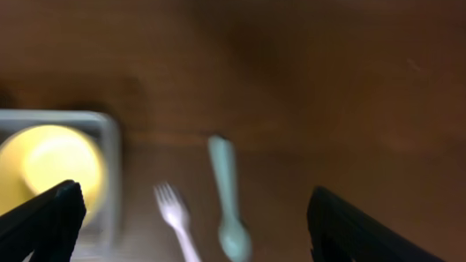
Which way must the fork @ (176,217) move, left or right in the image, to line up with the gripper?
a. left
b. right
Answer: b. right
In the photo, which way is toward the fork @ (176,217) for the gripper, vertically speaking?
a. down
b. up
Answer: a. down
Is it necessary for the spoon @ (227,200) to move right to become aligned with the motionless gripper?
a. No
b. Yes
Answer: a. No
